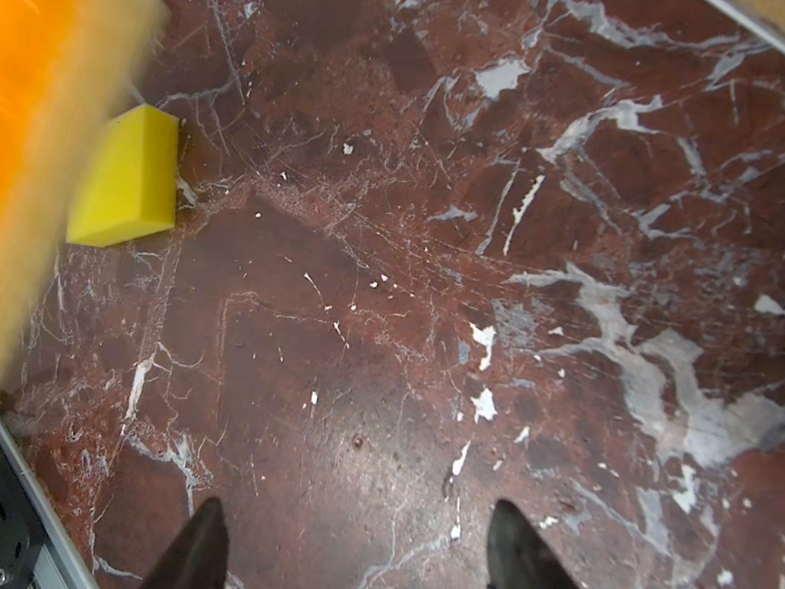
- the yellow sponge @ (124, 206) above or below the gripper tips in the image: above
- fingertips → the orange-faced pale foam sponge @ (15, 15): 12.8 centimeters
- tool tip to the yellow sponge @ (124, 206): 26.4 centimeters
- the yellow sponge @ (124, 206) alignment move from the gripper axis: 13.5 centimeters left, 3.6 centimeters down
